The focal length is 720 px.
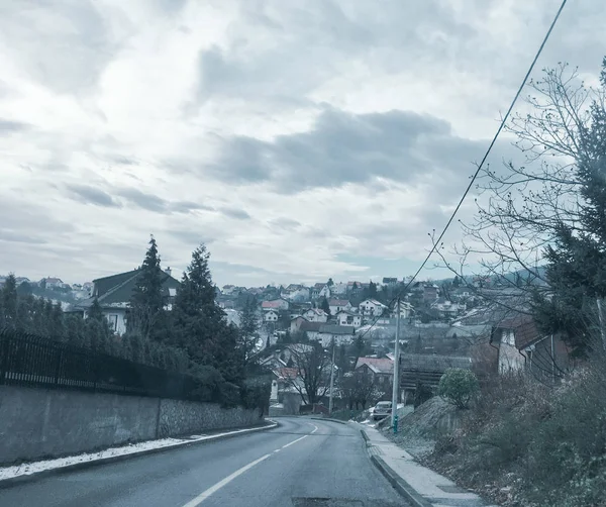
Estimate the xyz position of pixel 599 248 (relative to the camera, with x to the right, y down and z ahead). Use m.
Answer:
(5.76, -0.09, 14.01)

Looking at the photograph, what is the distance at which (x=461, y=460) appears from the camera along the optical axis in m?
15.9

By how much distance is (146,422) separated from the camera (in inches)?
869

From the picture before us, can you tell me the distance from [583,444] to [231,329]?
29.8 m

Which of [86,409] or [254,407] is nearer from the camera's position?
[86,409]

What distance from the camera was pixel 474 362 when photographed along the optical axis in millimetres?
34500

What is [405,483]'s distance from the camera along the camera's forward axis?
1370 cm

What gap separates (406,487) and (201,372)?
19.2 m

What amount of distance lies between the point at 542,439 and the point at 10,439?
366 inches

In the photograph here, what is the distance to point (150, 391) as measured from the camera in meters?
22.5

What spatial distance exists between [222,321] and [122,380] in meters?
18.4

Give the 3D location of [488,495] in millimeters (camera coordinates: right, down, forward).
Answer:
(3015, 3935, 11734)

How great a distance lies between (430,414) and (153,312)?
58.9ft

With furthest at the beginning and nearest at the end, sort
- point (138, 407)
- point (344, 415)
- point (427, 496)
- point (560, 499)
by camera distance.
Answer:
1. point (344, 415)
2. point (138, 407)
3. point (427, 496)
4. point (560, 499)

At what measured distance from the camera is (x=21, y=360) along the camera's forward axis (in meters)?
13.7

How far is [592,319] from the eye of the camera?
12.0 m

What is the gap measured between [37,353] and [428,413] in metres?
21.9

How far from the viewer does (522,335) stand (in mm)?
28625

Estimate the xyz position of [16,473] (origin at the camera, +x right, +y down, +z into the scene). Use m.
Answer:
(-4.84, 3.71, 12.18)

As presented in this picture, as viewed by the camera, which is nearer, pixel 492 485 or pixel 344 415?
pixel 492 485

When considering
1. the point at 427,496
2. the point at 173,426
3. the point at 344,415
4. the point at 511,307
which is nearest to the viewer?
the point at 427,496

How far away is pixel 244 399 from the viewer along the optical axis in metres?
41.0

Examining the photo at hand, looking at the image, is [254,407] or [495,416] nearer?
[495,416]
